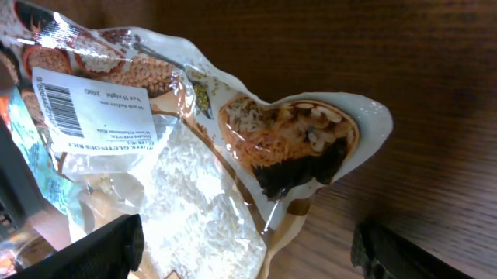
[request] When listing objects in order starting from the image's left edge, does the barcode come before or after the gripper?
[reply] before
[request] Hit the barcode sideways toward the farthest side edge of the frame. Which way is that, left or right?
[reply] right
